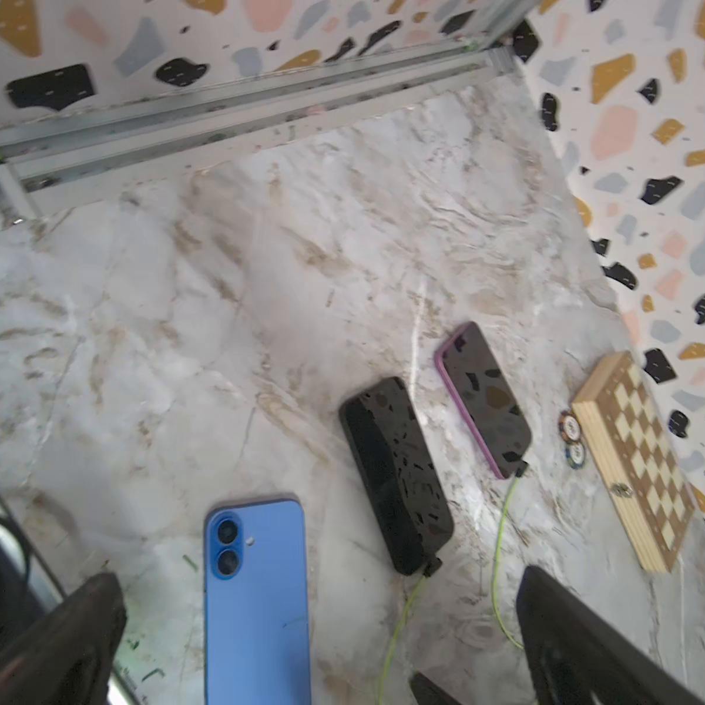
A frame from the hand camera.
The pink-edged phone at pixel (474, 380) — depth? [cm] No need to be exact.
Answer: 39
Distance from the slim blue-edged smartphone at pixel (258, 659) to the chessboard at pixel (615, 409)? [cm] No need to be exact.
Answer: 47
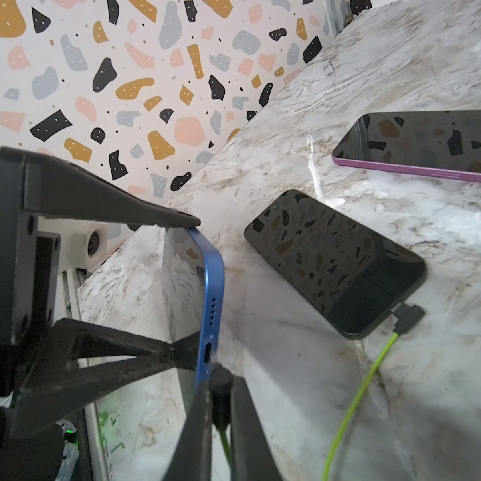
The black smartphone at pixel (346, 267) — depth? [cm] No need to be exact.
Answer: 20
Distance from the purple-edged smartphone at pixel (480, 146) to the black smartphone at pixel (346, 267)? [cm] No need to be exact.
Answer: 13
